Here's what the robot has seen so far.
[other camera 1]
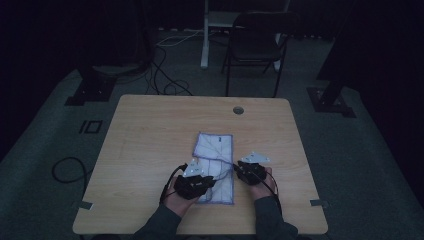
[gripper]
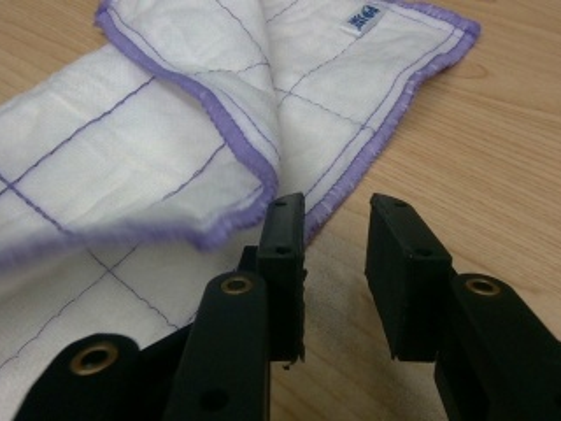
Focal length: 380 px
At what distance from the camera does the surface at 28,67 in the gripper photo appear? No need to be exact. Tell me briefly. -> Depth: 183 millimeters.
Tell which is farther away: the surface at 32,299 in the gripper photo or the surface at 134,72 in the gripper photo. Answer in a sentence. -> I think the surface at 134,72 in the gripper photo.
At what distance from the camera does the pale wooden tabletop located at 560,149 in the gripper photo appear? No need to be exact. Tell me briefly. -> 144 millimeters.
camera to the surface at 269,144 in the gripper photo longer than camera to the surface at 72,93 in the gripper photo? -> no
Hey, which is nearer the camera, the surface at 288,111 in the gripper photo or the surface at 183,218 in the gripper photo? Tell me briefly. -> the surface at 183,218 in the gripper photo
